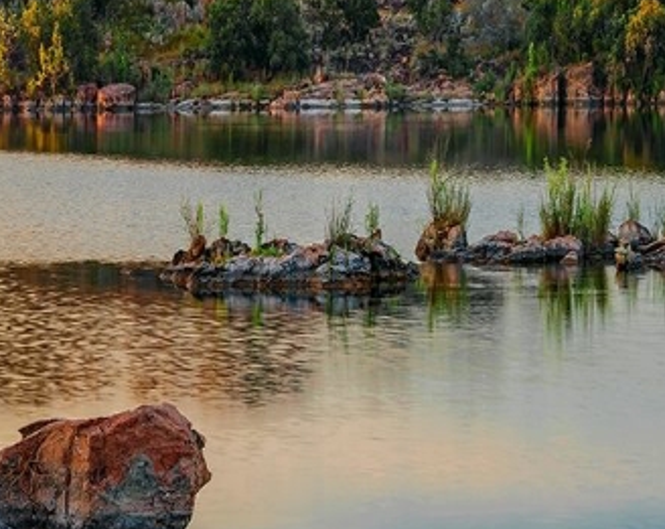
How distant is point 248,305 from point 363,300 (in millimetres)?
1818

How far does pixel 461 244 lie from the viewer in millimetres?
37271

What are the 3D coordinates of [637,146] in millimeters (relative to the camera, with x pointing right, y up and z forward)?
(9710, 3733, 65948)

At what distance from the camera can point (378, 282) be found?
113ft

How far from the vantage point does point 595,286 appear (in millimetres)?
34184

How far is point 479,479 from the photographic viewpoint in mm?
21321

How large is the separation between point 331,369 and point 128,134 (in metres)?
50.0

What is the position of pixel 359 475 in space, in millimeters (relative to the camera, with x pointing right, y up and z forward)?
(285, -2162, 21578)

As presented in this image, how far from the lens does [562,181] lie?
38.2 m

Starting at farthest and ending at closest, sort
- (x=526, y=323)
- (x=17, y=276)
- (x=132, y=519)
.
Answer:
(x=17, y=276) → (x=526, y=323) → (x=132, y=519)

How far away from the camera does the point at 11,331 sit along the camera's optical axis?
30.3 meters

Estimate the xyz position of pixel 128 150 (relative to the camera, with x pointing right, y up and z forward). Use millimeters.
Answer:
(-6421, 3590, 66192)

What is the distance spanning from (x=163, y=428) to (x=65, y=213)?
28.0 meters

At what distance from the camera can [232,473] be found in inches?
850

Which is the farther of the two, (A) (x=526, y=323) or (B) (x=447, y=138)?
(B) (x=447, y=138)

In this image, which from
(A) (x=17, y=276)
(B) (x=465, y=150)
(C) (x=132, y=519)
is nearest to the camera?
(C) (x=132, y=519)

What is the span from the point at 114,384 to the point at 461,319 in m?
6.86

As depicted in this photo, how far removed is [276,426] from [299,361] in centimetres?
398

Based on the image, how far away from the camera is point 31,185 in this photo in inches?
2125

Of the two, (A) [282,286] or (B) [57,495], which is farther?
(A) [282,286]

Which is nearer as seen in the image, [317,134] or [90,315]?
[90,315]

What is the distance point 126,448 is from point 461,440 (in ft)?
17.3

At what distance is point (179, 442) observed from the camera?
62.1 feet
